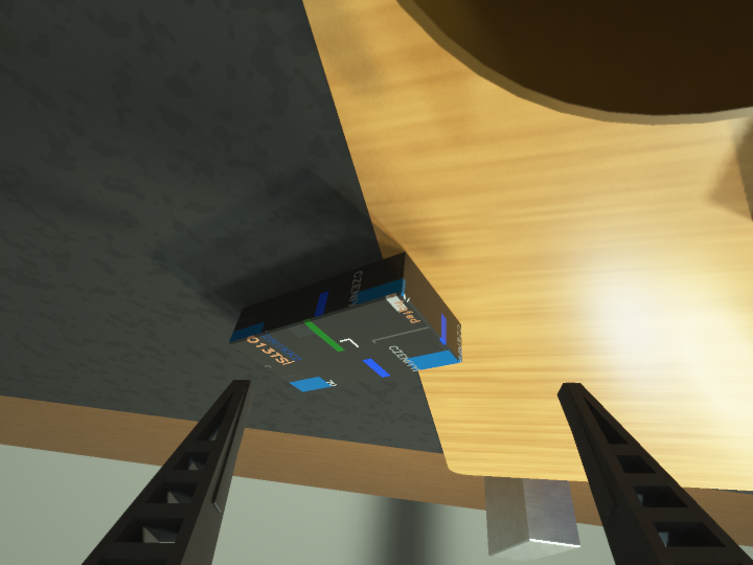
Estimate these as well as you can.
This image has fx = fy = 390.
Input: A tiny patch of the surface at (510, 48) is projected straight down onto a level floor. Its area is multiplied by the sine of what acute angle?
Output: approx. 4 deg
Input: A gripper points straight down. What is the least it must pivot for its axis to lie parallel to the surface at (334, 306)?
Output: approx. 1 deg
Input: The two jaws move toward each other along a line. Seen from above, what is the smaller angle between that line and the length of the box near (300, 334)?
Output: approx. 33 deg
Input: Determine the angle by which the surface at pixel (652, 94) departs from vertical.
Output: approx. 2 deg
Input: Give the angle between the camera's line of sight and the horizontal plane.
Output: approx. 40 deg
